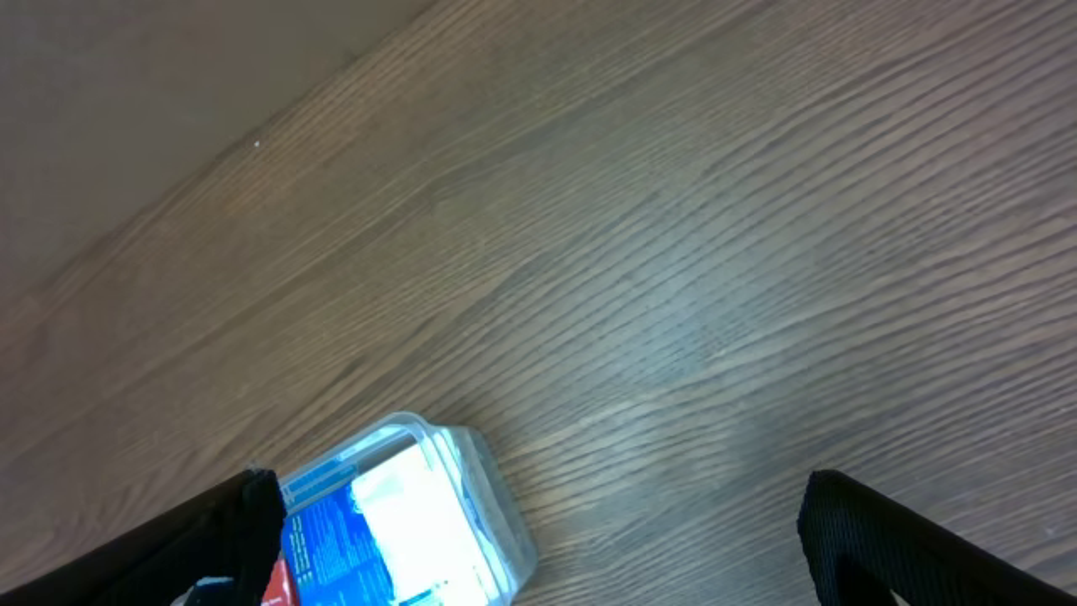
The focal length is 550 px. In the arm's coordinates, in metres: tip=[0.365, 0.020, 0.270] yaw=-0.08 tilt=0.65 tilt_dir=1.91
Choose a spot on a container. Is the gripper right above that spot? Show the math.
Container: at (406, 531)
Spot straight below the gripper: (660, 419)
Error right in the picture ≈ -0.161 m
Error up in the picture ≈ -0.073 m
Picture right, in the arm's axes = (cos(yaw), sin(yaw)) = (cos(-0.08), sin(-0.08)) = (0.997, -0.080)
Picture up, in the arm's axes = (-sin(yaw), cos(yaw)) = (0.080, 0.997)
Move = error right × picture right + error up × picture up = -0.161 × (0.997, -0.080) + (-0.073) × (0.080, 0.997) = (-0.166, -0.060) m
Goal = tip + move = (0.365, 0.020) + (-0.166, -0.060) = (0.199, -0.040) m
Distance to move = √((-0.166)² + (-0.060)²) = 0.177 m
Lined up (within 0.02 m)? 0.177 ≥ 0.02, so no
